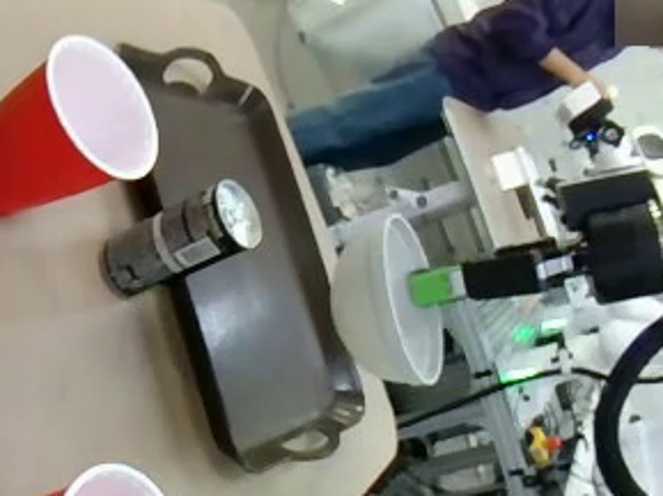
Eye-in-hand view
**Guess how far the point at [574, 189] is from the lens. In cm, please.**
About 54.9 centimetres from the camera.

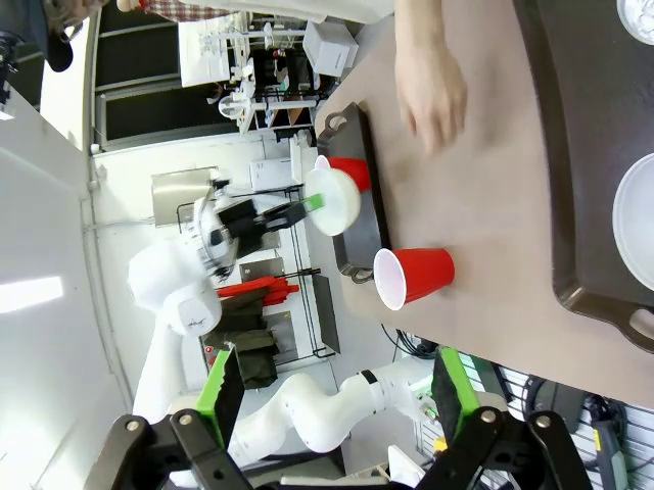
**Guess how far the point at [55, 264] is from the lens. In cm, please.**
About 272.3 centimetres from the camera.

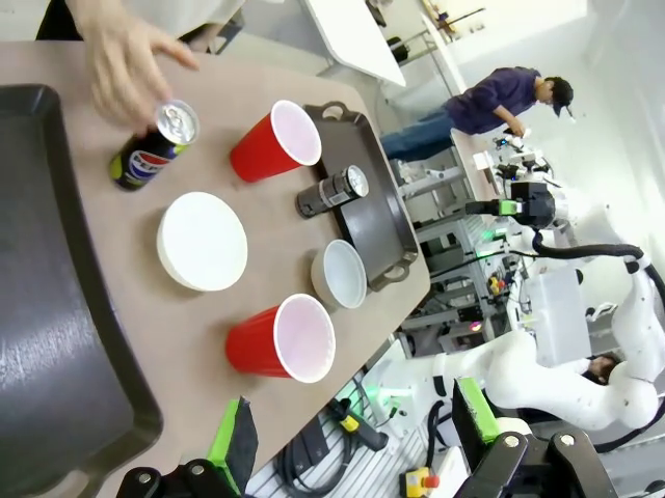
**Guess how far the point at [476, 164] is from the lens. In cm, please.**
About 215.9 centimetres from the camera.

